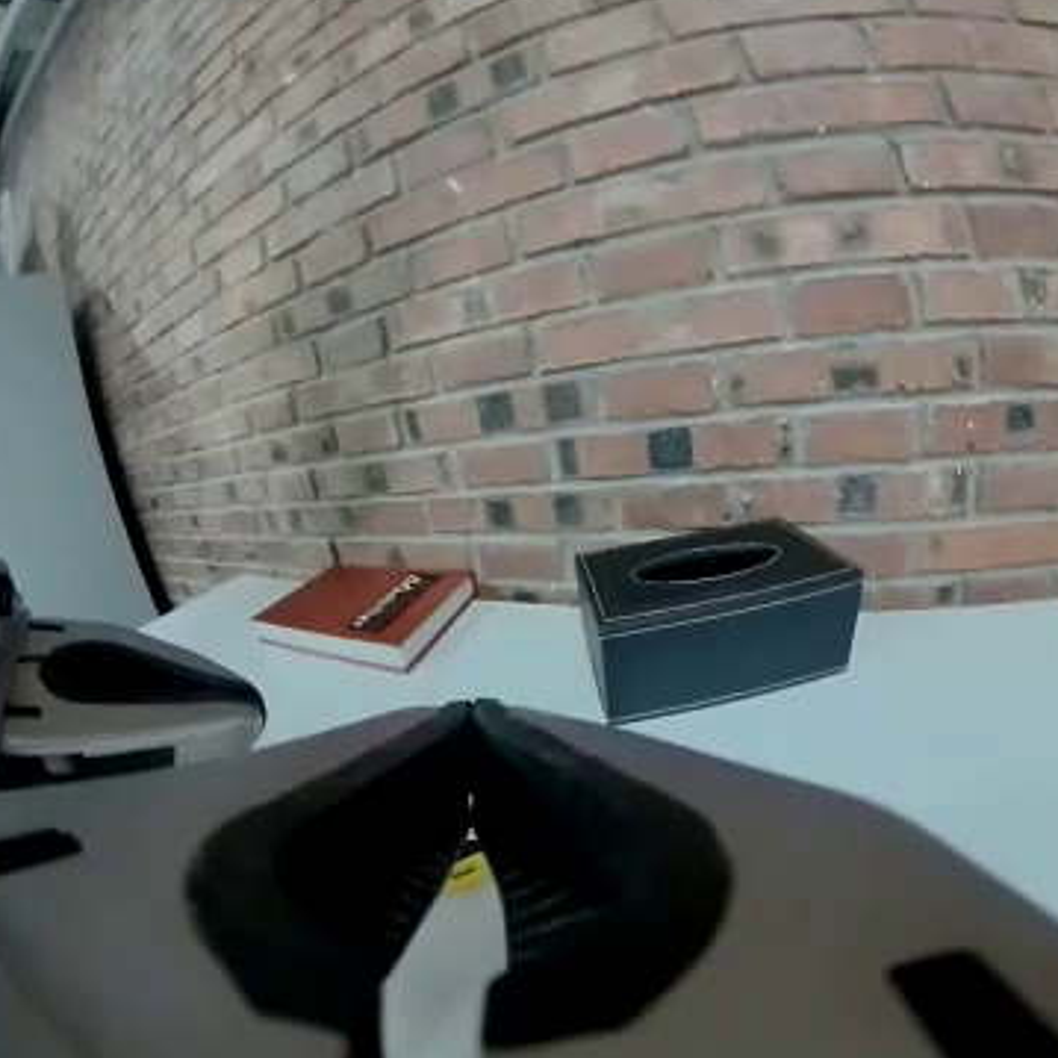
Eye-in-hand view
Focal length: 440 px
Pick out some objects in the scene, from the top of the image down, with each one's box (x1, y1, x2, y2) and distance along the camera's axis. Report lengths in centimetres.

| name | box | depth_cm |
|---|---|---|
| black tissue box | [575, 519, 863, 722] | 27.4 |
| red book | [256, 566, 474, 672] | 48.6 |

